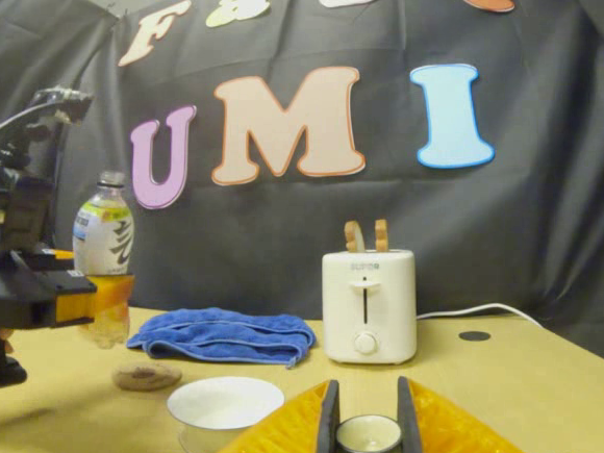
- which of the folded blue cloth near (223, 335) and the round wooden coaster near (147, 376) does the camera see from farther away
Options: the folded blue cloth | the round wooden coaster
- the folded blue cloth
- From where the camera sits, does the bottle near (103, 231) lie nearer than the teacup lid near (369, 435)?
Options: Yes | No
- No
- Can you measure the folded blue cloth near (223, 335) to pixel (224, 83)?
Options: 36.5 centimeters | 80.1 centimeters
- 80.1 centimeters
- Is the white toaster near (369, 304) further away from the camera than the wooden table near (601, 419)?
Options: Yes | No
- Yes
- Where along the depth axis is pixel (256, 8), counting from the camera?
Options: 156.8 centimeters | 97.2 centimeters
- 97.2 centimeters
